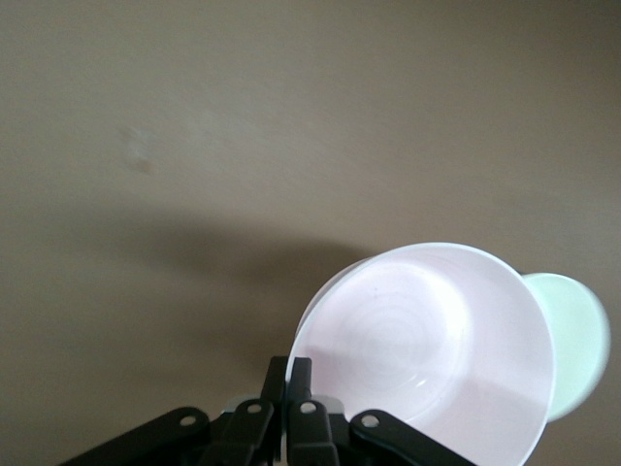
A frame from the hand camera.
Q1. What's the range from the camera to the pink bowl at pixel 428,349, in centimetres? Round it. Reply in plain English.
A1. In this image, the depth of the pink bowl at pixel 428,349 is roughly 20 centimetres.

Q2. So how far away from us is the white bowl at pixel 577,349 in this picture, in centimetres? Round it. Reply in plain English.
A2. From where the picture was taken, the white bowl at pixel 577,349 is about 31 centimetres away.

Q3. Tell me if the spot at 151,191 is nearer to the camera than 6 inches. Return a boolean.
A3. false

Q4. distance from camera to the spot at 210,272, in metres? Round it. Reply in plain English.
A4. From where the picture was taken, the spot at 210,272 is about 0.28 metres away.

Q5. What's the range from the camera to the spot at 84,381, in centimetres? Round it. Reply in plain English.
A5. The spot at 84,381 has a depth from the camera of 27 centimetres.

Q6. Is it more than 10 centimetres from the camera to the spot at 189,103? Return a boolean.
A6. true

